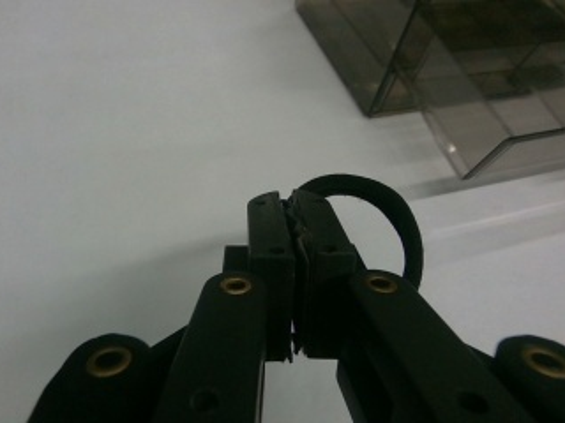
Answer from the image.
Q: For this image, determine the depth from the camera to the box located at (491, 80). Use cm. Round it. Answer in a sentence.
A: Looking through the camera, the box located at (491, 80) is about 25 cm away.
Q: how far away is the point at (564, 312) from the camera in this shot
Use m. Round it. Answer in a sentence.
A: The distance from the camera to the point at (564, 312) is 0.19 m.
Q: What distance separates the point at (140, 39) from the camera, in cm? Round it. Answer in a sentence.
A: The point at (140, 39) has a depth from the camera of 26 cm.
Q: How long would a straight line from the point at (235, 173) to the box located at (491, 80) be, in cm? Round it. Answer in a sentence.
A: The straight-line distance between the point at (235, 173) and the box located at (491, 80) is 17 cm.
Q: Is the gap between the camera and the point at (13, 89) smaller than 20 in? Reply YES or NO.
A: YES
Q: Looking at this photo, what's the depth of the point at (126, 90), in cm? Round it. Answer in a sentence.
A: The z-distance from the camera to the point at (126, 90) is 23 cm.
